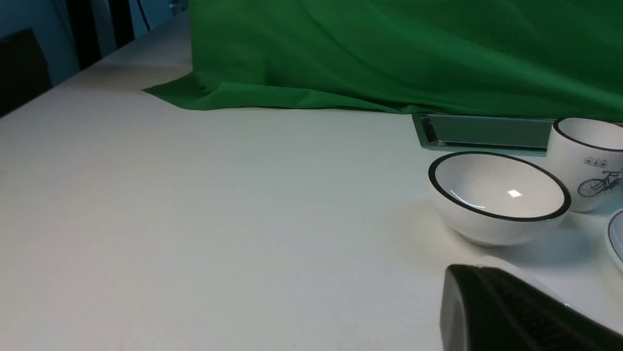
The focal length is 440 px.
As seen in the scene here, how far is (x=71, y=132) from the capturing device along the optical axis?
21.85 inches

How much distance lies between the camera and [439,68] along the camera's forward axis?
0.62 meters

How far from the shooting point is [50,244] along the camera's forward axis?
36.8 centimetres

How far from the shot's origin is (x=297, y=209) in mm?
420

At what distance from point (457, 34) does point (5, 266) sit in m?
0.57

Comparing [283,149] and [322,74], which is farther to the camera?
[322,74]

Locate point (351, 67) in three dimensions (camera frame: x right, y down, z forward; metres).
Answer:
(0.055, -0.163, 0.633)

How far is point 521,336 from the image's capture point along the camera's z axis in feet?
0.28

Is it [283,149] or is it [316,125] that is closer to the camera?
[283,149]

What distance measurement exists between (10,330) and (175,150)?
0.877 ft

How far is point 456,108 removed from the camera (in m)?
0.63

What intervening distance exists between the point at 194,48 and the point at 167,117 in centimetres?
10.9

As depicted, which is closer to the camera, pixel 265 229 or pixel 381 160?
pixel 265 229

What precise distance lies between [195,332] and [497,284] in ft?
0.79

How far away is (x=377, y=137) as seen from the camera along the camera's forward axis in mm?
567

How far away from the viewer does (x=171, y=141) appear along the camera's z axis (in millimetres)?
540

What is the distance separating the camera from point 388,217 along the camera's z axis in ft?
1.36

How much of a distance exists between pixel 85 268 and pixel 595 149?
43.4 centimetres

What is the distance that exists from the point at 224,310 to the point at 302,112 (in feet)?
1.23

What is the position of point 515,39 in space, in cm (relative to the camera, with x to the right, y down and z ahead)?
(27.3, -19.0, 59.5)

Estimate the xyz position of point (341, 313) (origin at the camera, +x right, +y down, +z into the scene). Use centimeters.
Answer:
(2.0, 9.4, 31.2)

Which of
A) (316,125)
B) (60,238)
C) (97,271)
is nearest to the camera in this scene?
(97,271)

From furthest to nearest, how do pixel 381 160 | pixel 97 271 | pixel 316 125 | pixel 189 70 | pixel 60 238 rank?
pixel 189 70 > pixel 316 125 > pixel 381 160 > pixel 60 238 > pixel 97 271
